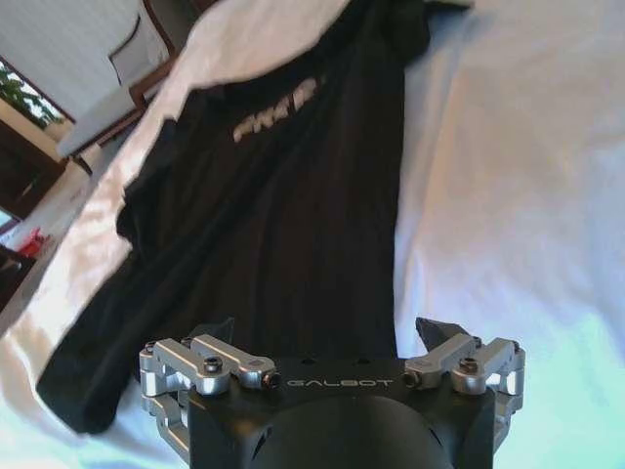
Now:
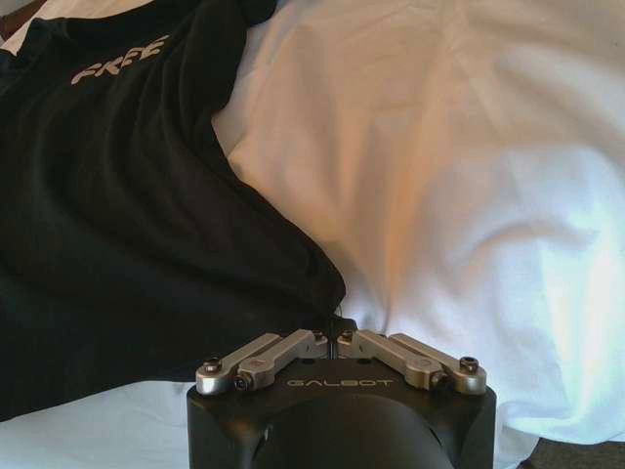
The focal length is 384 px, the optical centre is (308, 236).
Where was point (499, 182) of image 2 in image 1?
out of view
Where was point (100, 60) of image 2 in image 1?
[252, 111]
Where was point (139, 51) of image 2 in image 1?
[290, 100]
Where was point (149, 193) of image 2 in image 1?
[357, 239]
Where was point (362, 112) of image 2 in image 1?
[572, 147]
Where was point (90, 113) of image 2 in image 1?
[266, 167]
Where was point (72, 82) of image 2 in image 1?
[235, 141]
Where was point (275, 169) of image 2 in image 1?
[486, 210]
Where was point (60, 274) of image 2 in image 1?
[288, 316]
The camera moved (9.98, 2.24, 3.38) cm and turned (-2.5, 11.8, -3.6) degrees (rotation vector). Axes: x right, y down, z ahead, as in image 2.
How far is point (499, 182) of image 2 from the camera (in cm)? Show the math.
Match in image 1: out of view, so can't triangulate
Estimated depth ≈ 21.5 cm
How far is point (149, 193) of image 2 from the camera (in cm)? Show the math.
Match in image 1: (357, 239)
Lens distortion: small
Corrected for the turn = (357, 239) rotated by (2.5, -11.8, 3.6) degrees = (278, 223)
Parallax in x = 278 − 149 = 129 px
Pixels from centre = 278 − 308 = -30 px
Depth = (focal length × move right − pixels from centre × move ahead) ÷ parallax = (384 × 9.98 − (-30) × 3.38) ÷ 129 = (3832.32 − (-101.4)) ÷ 129 = 3933.72 ÷ 129 = 30.5 cm
